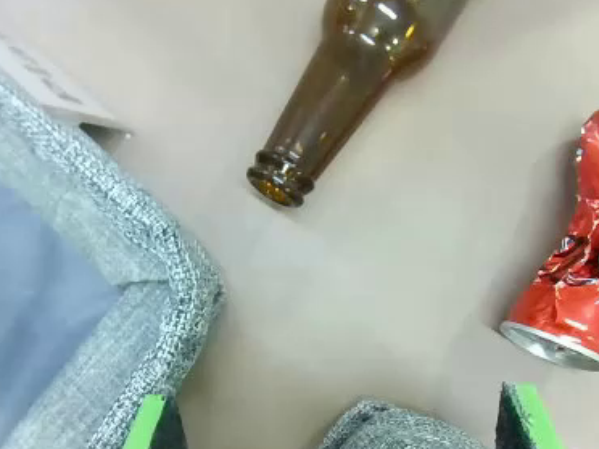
Would you say pixel [243, 383] lies more than 60 centimeters from where the camera is?
[A] Yes [B] No
Answer: B
depth of pixel [226, 412]
[A] 16.5 centimeters [B] 11.0 centimeters [C] 24.7 centimeters
Answer: C
What depth would a depth sensor at the camera report for pixel [226, 234]?
[A] 26.1 centimeters [B] 40.1 centimeters
Answer: A
What's the camera's distance to pixel [506, 327]?
[A] 52.9 centimeters [B] 11.7 centimeters [C] 5.5 centimeters [D] 24.9 centimeters
Answer: D
What's the 3D distance pixel [393, 229] to pixel [226, 412]?
[A] 32.8 centimeters [B] 16.1 centimeters [C] 11.3 centimeters [D] 23.0 centimeters
Answer: C
How far away does pixel [392, 155] sit from the point where this was shot?
[A] 16.8 centimeters [B] 10.2 centimeters [C] 6.2 centimeters [D] 27.5 centimeters
Answer: D
distance from camera to pixel [422, 338]?
[A] 49.6 centimeters [B] 26.2 centimeters [C] 93.8 centimeters [D] 13.8 centimeters
Answer: B
